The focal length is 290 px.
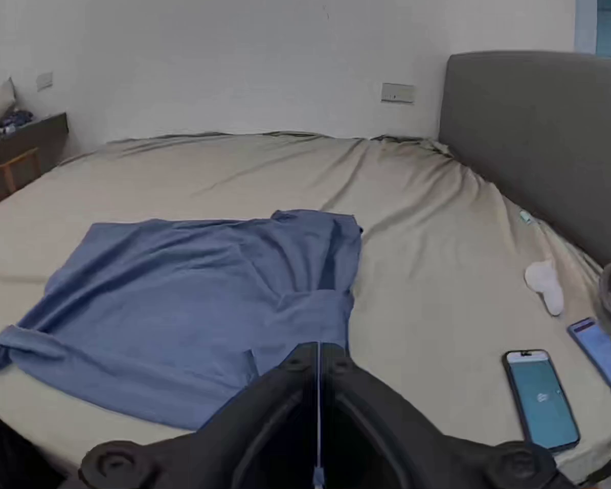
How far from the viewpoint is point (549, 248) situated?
0.534 meters

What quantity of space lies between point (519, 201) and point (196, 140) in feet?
4.640

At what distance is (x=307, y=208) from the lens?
2.296ft

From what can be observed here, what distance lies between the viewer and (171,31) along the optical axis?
1143mm

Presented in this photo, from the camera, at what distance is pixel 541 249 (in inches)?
21.29

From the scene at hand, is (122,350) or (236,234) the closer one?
(122,350)

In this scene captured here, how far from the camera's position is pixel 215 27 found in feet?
3.753

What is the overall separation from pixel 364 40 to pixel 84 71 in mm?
1637

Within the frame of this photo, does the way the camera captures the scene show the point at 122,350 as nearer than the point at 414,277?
Yes

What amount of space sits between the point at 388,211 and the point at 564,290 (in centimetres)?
44.8

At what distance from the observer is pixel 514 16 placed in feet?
2.179

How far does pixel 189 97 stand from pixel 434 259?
1.441m

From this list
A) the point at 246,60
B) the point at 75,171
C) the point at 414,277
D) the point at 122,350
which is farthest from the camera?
the point at 246,60

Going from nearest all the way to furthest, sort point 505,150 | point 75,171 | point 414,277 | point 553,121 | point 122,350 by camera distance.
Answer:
point 122,350
point 414,277
point 553,121
point 505,150
point 75,171

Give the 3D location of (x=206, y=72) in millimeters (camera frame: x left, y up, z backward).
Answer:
(521, 874, -1277)

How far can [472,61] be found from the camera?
934 millimetres

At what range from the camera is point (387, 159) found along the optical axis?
109.6cm

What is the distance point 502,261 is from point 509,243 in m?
0.089

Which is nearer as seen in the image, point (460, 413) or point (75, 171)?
point (460, 413)

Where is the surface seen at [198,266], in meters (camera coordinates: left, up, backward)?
(0.191, -0.041, -0.496)

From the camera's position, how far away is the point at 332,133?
1.445 metres

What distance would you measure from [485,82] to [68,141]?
236.5 centimetres

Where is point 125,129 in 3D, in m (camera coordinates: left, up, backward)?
(1.081, 0.660, -1.428)
